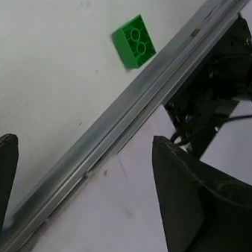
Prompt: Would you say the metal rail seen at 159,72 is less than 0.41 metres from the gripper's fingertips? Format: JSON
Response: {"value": true}

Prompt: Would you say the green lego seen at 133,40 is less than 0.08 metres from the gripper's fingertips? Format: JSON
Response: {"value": false}

